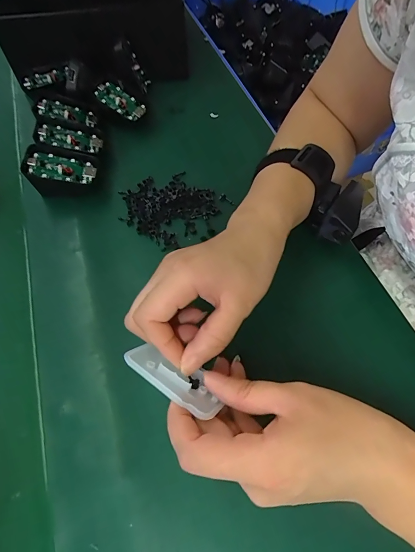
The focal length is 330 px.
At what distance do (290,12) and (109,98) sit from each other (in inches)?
23.45

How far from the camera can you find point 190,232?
32.5 cm

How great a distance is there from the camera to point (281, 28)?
2.340 feet

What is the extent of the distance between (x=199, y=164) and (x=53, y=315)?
0.282 m

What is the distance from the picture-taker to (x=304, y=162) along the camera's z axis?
10.79 inches

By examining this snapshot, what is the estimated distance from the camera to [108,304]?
284 millimetres

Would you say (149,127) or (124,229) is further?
(149,127)

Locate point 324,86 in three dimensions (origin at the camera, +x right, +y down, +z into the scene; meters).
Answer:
(0.107, -0.174, 0.301)

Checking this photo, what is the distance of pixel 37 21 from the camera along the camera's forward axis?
37.5 cm

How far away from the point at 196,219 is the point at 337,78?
177 mm

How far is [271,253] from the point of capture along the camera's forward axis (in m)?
0.231

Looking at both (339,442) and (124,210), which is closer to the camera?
(339,442)

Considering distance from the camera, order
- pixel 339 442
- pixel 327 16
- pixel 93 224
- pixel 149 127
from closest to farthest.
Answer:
pixel 339 442 < pixel 93 224 < pixel 149 127 < pixel 327 16

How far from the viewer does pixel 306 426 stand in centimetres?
16.5

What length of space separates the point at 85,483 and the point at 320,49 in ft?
2.606

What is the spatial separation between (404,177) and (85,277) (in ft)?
0.858

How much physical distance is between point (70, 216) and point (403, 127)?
294 mm

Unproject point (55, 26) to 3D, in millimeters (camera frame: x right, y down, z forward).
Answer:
(-184, -302, 396)

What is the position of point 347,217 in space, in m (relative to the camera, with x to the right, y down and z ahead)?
(0.119, -0.050, 0.277)

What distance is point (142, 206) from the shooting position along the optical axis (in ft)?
1.111

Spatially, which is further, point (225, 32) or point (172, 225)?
point (225, 32)

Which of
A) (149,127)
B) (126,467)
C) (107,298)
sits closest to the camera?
(126,467)

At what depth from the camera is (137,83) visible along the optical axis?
0.426 m
